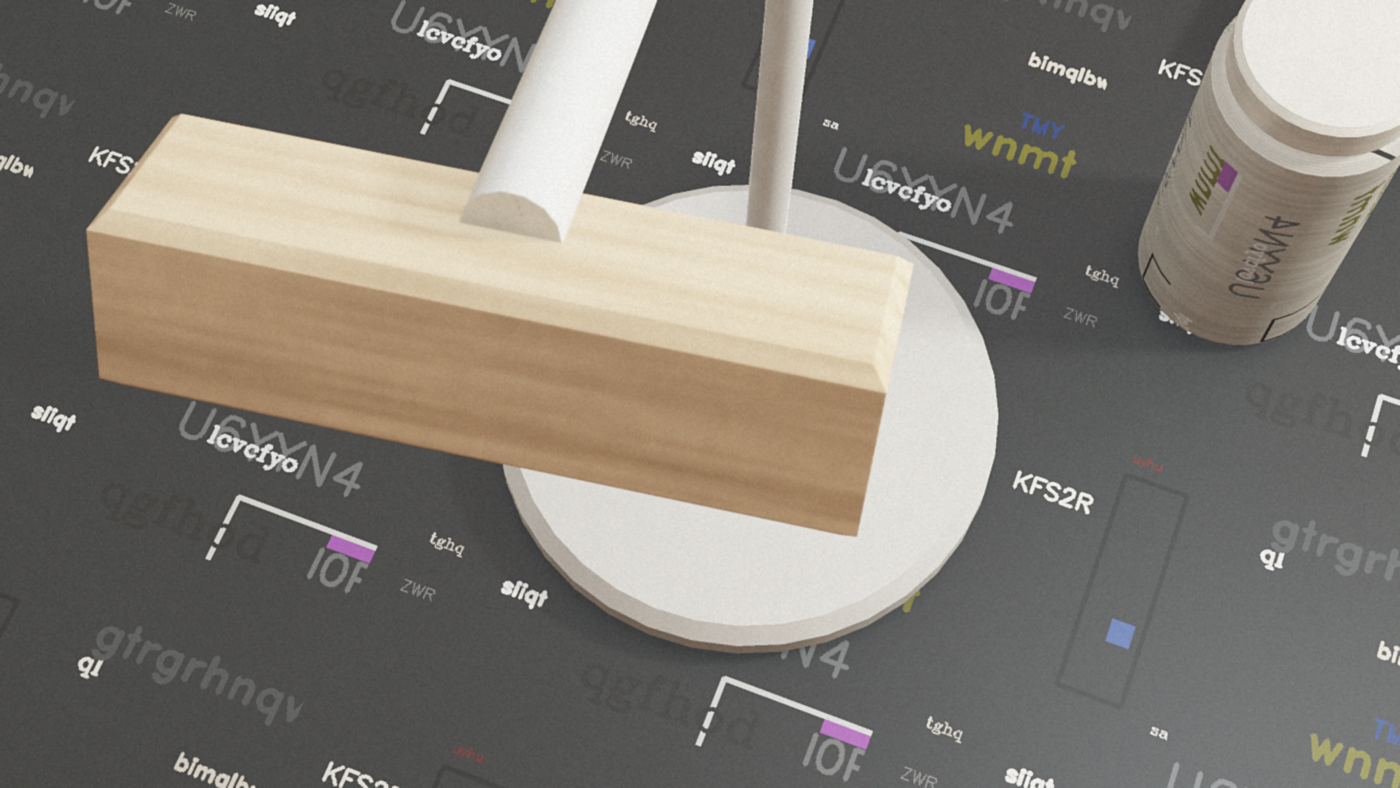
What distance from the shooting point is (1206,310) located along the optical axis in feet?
2.324

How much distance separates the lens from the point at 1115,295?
2.421 feet

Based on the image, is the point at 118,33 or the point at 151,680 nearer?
the point at 151,680

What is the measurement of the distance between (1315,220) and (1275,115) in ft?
0.163

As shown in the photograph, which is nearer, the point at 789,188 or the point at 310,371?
the point at 310,371

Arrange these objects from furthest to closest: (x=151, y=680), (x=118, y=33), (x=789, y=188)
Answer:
(x=118, y=33), (x=151, y=680), (x=789, y=188)

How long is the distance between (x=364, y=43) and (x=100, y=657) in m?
0.240

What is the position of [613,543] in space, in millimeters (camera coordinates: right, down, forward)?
(-27, 47, 683)

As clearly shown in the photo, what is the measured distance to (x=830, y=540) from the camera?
2.241ft

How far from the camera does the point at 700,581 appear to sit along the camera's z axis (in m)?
0.678

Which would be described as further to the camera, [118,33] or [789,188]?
[118,33]

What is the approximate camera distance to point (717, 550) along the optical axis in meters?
0.682

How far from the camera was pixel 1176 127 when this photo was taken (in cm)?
76.4

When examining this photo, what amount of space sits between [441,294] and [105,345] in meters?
0.043

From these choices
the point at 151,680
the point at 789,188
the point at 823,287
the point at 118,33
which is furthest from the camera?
the point at 118,33

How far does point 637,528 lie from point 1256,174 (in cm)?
21.8

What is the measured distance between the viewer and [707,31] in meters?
0.780

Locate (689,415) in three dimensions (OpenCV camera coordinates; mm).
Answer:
(-1, 2, 238)

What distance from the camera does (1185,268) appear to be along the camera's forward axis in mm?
698

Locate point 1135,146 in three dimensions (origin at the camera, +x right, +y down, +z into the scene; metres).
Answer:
(0.154, -0.087, 0.761)

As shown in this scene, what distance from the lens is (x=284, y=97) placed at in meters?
0.769

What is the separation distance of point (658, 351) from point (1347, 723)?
50.2 cm

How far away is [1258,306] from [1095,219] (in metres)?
0.075
